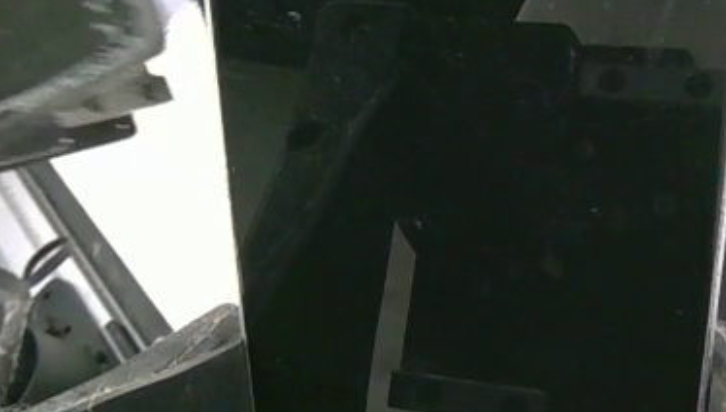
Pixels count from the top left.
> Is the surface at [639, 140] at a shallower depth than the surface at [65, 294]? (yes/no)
Yes.
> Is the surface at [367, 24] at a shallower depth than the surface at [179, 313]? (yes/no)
Yes.
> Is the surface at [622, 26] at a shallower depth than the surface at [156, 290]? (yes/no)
Yes.
